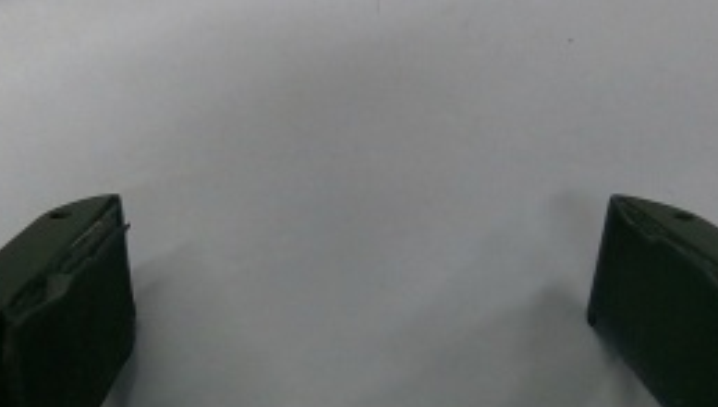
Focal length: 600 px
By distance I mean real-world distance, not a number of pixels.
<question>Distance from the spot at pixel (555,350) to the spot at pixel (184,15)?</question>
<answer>10.5 cm</answer>
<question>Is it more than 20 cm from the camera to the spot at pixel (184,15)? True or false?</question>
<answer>False</answer>
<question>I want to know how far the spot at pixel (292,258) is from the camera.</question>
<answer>11.0 cm</answer>
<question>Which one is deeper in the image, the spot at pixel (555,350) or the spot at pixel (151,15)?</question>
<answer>The spot at pixel (151,15)</answer>
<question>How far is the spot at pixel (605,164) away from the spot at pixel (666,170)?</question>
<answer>1.2 cm</answer>
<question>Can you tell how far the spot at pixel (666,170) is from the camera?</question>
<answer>12.4 cm</answer>
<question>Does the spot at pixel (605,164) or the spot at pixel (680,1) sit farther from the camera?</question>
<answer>The spot at pixel (680,1)</answer>
